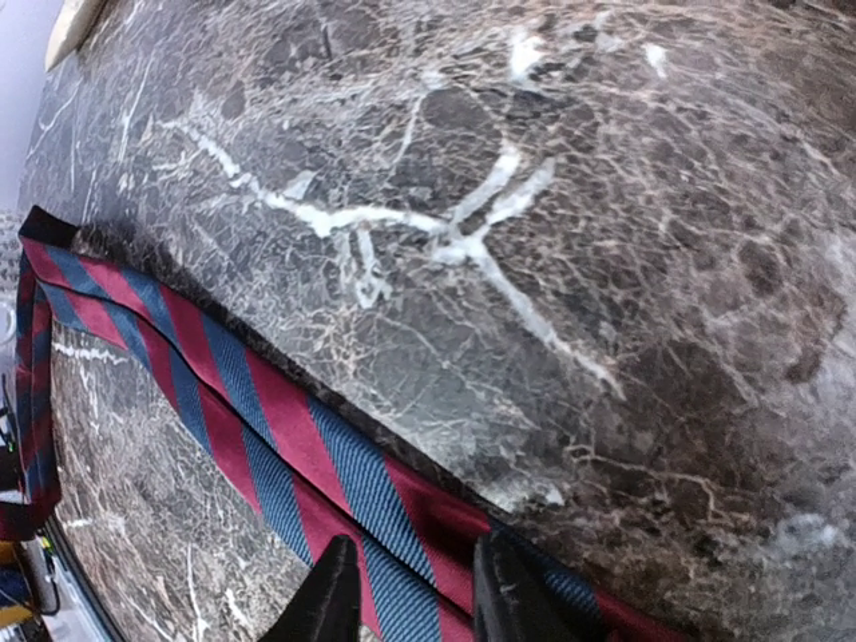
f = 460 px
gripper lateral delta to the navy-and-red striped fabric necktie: 3.4 cm to the left
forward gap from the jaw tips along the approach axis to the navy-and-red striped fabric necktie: 3.3 cm
